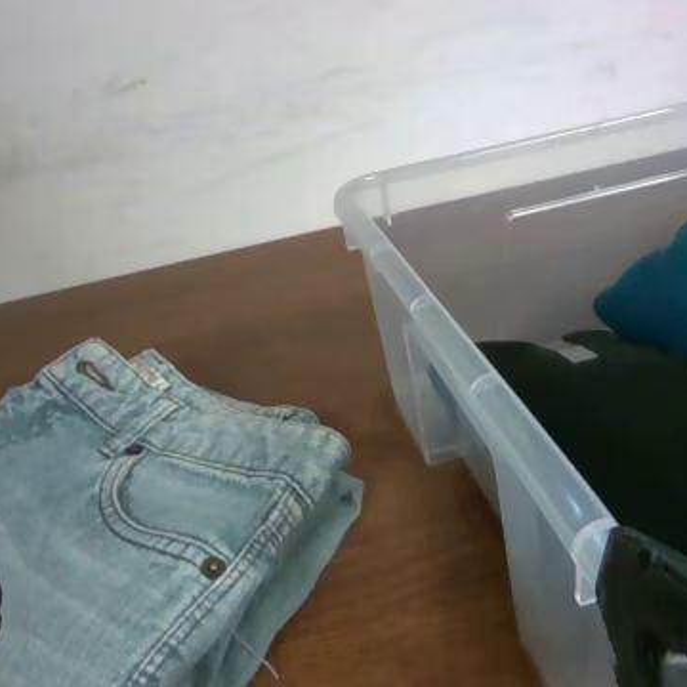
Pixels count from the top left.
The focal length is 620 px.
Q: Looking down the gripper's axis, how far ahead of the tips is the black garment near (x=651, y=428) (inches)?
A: 5.3 in.
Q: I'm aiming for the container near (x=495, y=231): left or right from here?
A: Right.
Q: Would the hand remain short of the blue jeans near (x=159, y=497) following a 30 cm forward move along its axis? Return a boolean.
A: False
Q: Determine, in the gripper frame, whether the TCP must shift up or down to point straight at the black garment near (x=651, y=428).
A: Down.
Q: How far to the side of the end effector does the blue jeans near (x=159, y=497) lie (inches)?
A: 2.8 in left.
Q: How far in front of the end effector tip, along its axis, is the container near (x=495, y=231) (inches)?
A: 11.1 in.
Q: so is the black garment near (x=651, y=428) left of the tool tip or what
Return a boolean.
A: False
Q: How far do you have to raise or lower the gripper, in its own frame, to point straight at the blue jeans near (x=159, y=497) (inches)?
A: 5.0 in down.
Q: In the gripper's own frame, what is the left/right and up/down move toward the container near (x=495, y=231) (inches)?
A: 4.3 in right, 1.1 in down.
